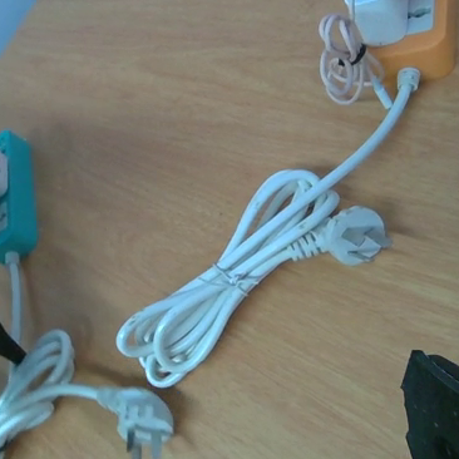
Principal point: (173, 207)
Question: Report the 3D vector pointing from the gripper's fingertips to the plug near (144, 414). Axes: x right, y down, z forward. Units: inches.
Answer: -0.7, 3.8, 8.4

